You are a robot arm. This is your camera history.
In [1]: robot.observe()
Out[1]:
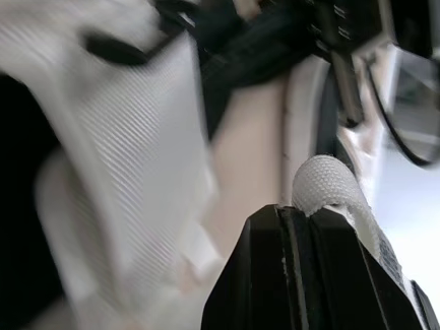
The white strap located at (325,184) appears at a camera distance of 4 inches.
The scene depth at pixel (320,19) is 8 inches.
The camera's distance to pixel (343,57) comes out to 8 inches.
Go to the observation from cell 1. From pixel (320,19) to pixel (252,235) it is 6 inches.
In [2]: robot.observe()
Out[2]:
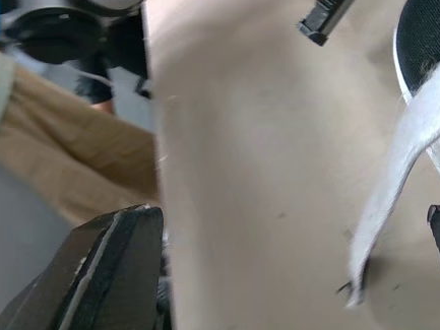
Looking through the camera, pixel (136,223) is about 3 inches away.
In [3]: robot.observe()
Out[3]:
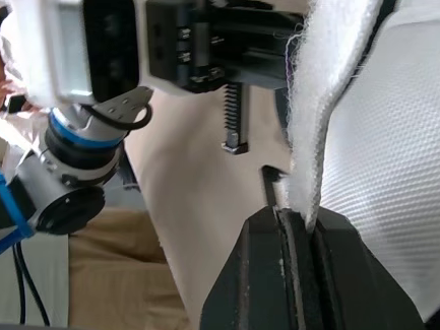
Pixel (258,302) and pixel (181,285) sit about 10 inches from each other.
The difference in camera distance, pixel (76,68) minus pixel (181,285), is -6 inches.
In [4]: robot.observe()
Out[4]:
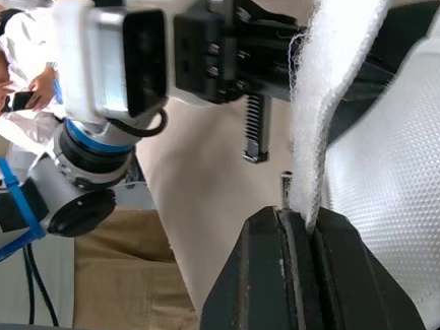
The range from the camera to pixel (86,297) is 30 inches.
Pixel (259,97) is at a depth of 8 inches.
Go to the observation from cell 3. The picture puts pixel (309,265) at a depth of 3 inches.
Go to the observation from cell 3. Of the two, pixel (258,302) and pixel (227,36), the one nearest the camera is pixel (258,302).
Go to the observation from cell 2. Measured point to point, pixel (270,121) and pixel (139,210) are 5 inches apart.
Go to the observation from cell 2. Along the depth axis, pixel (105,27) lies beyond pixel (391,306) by 7 inches.
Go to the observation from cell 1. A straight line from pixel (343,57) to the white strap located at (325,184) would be 5 inches long.
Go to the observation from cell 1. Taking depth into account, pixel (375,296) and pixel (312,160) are 2 inches apart.
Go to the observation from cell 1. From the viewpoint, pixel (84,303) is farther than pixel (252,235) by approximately 2 inches.
